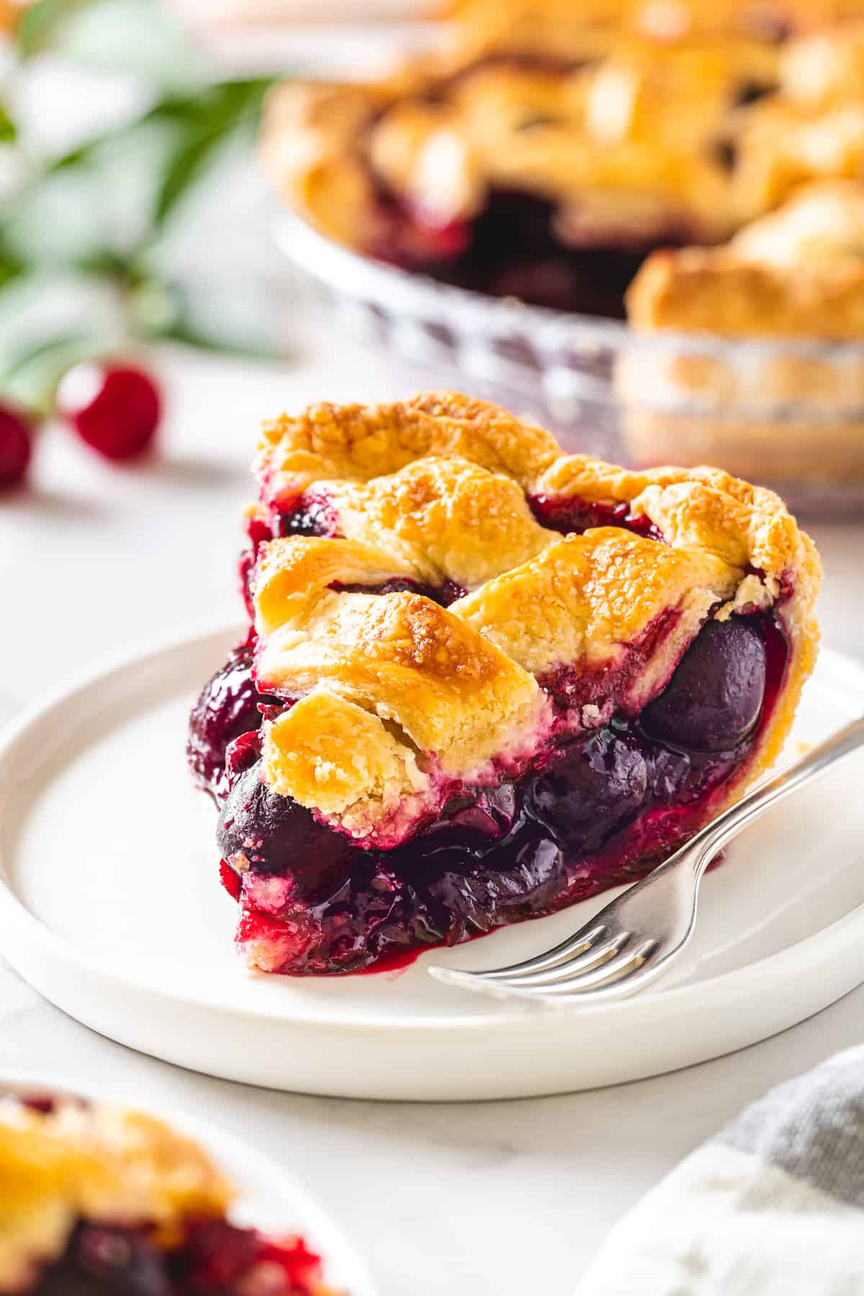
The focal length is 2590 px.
> Do you know how wide the slice of cherry pie at pixel (484, 678) is? A rough figure will do.
10 cm
